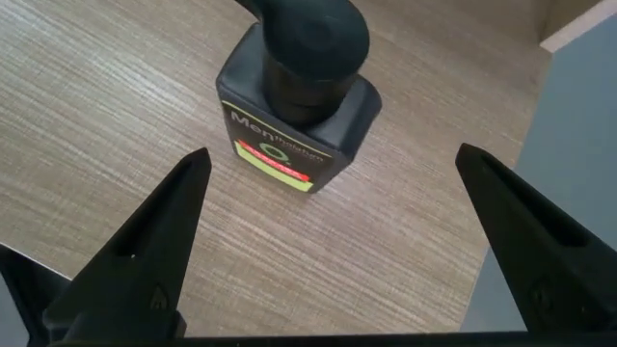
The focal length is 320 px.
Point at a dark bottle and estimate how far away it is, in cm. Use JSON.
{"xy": [301, 102], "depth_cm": 9.9}
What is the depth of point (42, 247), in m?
0.18
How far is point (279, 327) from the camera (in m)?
0.20
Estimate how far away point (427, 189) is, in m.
0.23
